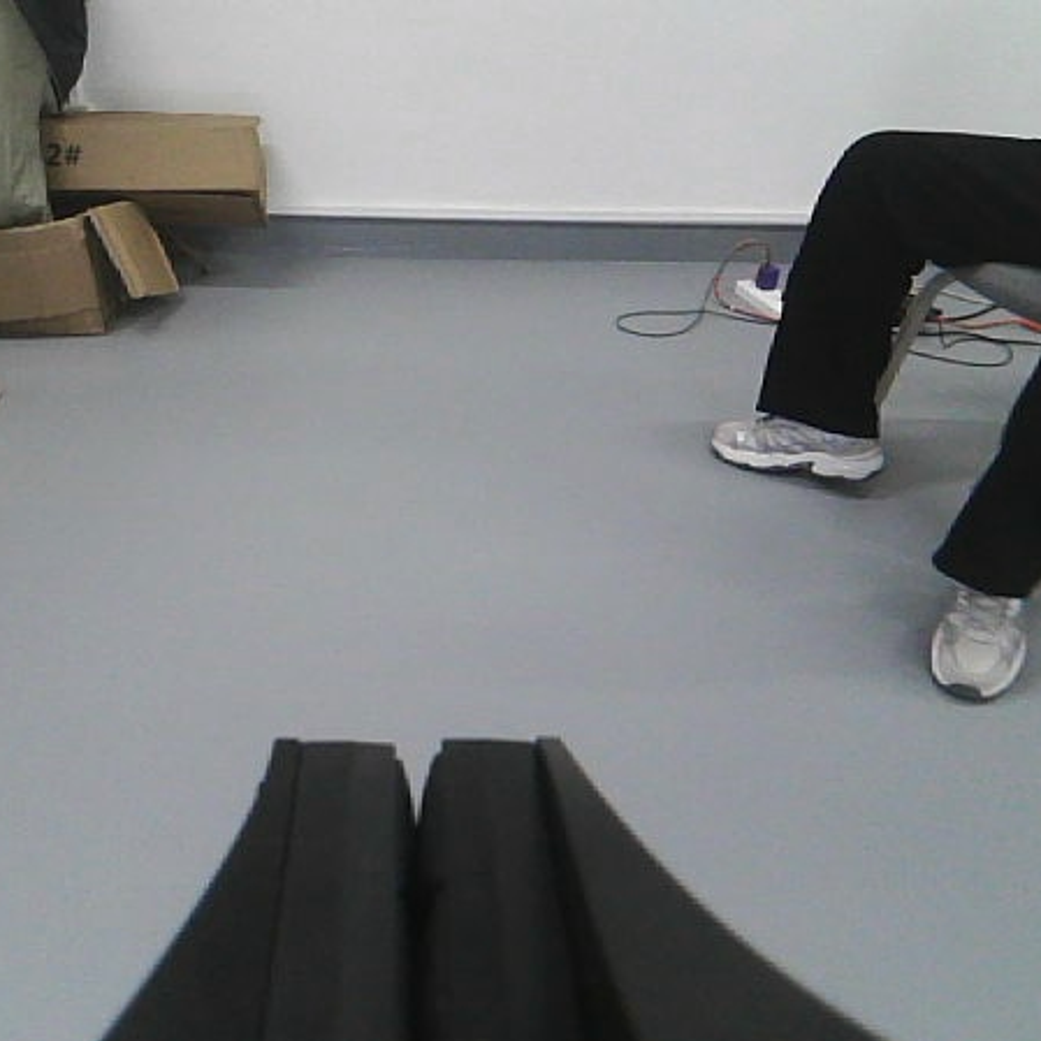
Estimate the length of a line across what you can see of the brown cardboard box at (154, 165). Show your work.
Physical size ≈ 25.3 cm
Opposite edges: (154, 112), (154, 221)
Size in pixels = 221 − 112 = 109 px
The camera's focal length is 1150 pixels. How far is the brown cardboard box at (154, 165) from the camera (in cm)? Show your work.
Distance = focal length × physical size ÷ size in pixels = 1150 × 25.3 ÷ 109 = 266.9 cm
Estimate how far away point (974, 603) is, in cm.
154.6
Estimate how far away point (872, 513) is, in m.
1.931
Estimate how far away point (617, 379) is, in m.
2.367
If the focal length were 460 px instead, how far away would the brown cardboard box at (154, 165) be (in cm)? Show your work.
Distance = focal length × physical size ÷ size in pixels = 460 × 25.3 ÷ 109 = 106.8 cm
